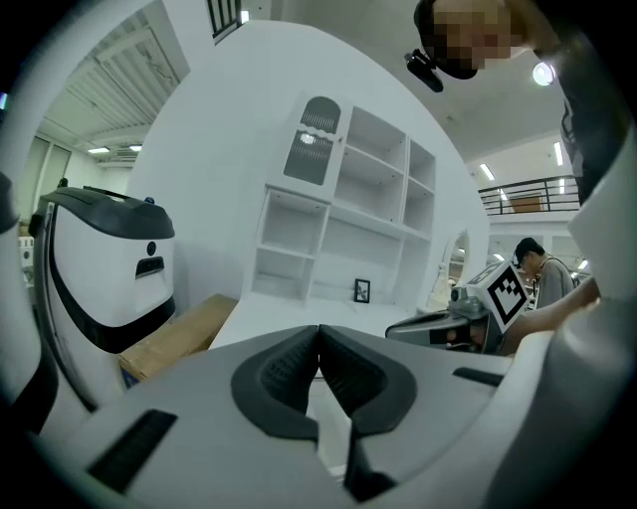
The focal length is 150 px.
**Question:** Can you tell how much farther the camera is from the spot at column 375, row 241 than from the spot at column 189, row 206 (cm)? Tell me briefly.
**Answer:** Around 28.9 cm deeper.

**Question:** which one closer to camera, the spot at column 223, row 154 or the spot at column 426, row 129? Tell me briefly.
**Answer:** The spot at column 223, row 154 is in front.

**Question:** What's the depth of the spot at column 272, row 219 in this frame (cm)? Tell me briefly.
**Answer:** Depth: 83.9 cm.

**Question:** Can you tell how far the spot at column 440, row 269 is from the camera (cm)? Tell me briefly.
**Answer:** 123.5 cm or so.

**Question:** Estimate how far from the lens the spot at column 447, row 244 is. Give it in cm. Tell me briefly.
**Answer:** Looks like 125.0 cm.

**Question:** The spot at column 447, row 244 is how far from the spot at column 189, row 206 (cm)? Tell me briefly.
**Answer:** The distance is about 217.2 cm.

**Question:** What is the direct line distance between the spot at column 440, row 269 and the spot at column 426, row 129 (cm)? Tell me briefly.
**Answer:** Straight line: 147.8 cm.

